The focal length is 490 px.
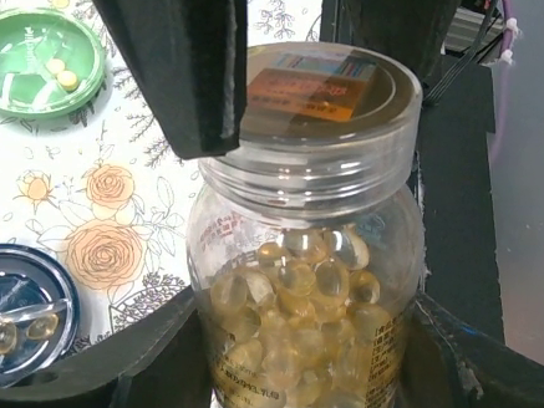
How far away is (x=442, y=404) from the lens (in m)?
0.083

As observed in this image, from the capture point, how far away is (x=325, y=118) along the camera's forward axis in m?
0.075

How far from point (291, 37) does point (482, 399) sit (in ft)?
1.083

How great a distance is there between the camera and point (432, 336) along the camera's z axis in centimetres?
9.3

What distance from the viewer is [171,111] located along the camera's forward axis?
0.234 ft

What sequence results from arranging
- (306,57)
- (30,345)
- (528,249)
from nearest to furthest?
(306,57)
(30,345)
(528,249)

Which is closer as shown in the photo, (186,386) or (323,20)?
(186,386)

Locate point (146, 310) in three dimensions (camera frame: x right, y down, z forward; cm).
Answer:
(-6.6, 5.6, 26.1)

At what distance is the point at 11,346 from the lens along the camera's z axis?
23.7 cm

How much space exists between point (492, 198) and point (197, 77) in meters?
0.314

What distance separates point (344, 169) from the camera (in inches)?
3.01

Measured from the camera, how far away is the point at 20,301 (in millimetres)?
246

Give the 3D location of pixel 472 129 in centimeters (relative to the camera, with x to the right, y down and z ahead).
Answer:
(14.8, -5.5, 35.3)

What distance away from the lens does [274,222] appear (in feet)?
0.279

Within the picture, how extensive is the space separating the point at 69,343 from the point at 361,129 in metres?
0.215

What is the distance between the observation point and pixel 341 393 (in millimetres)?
102

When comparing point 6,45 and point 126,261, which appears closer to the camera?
point 126,261

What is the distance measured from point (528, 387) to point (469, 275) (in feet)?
0.832

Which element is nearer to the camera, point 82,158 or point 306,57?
point 306,57

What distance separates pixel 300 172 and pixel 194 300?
0.057m

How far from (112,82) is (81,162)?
0.059 meters

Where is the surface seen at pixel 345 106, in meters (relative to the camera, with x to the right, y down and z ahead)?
(0.012, -0.015, 0.077)

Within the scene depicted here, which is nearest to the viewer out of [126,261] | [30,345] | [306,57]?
[306,57]
